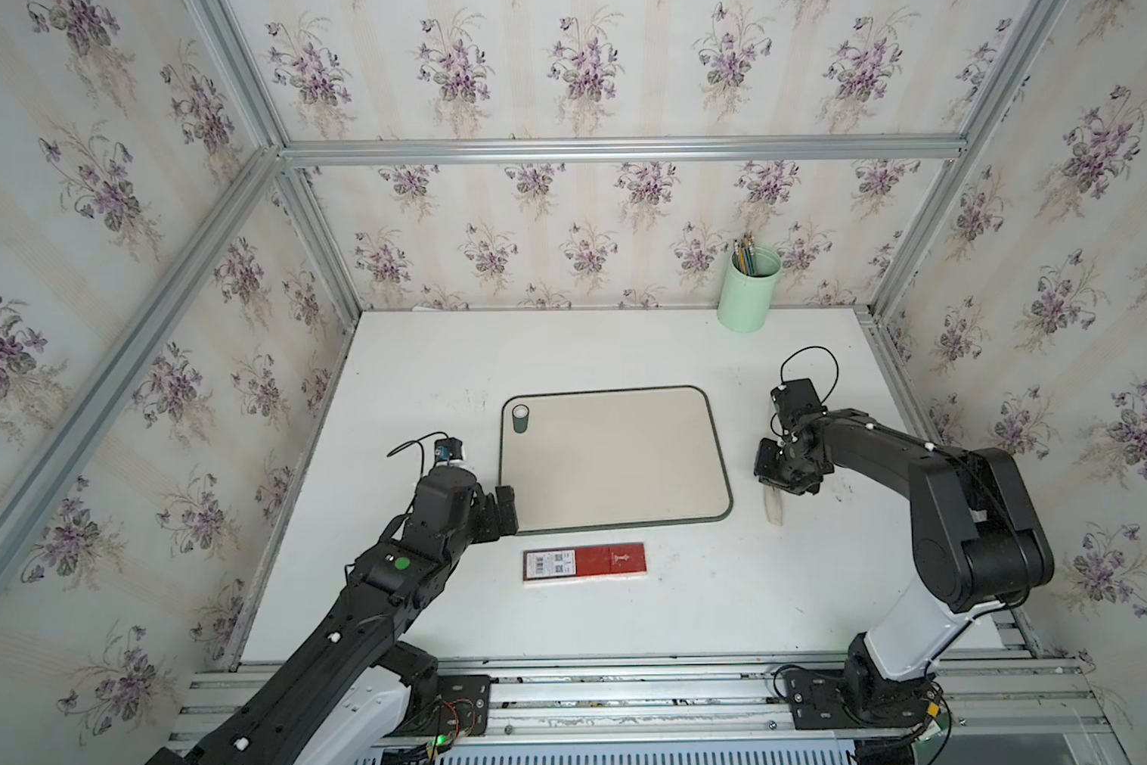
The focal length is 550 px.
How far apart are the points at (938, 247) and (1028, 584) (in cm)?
79.0
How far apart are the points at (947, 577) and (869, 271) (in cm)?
86.6
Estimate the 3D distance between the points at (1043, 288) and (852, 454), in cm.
50.0
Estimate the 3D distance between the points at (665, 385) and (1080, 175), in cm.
70.7
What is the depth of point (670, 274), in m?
1.208
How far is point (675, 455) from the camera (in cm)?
99.1
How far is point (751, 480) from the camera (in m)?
0.961
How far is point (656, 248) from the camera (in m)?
1.162
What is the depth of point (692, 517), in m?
0.918
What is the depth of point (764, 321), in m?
1.219
